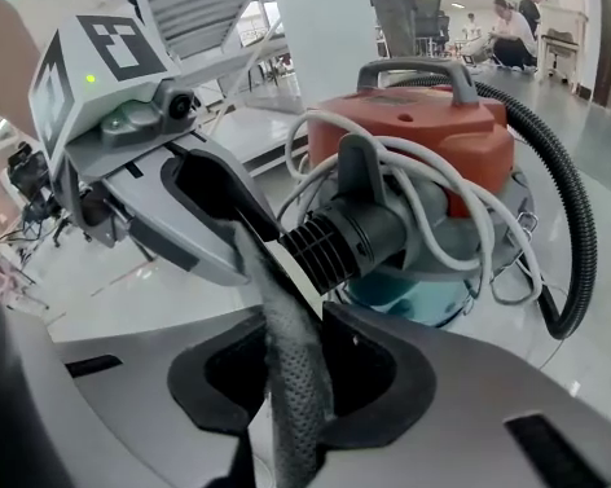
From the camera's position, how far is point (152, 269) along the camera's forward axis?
724 mm

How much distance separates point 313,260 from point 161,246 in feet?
0.284

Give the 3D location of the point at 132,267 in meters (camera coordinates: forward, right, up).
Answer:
(0.771, -0.825, -0.144)

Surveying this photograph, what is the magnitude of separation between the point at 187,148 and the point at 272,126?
1102mm

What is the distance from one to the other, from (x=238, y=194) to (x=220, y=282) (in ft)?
0.248

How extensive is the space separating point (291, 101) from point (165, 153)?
127.8 centimetres

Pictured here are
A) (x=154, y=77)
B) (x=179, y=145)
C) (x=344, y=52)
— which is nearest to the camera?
(x=154, y=77)

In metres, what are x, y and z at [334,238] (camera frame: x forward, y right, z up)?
(0.122, 0.018, 0.003)

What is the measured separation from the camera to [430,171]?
102 millimetres

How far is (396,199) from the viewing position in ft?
0.401

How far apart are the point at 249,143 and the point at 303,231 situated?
96.9 cm

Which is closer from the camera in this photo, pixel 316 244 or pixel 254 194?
pixel 316 244

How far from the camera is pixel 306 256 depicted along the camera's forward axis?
121mm

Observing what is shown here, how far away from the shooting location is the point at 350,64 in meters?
0.473

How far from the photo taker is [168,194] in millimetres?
93

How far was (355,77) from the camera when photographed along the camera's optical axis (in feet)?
1.668

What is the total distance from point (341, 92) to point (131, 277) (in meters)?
1.159

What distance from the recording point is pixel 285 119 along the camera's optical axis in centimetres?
105.0

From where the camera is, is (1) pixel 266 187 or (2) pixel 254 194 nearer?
(2) pixel 254 194

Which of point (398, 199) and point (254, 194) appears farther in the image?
point (254, 194)

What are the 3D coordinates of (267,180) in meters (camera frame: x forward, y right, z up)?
(0.940, -0.194, 0.318)

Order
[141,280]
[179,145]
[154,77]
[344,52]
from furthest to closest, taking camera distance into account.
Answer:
[141,280] → [344,52] → [179,145] → [154,77]

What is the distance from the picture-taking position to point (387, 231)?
122mm
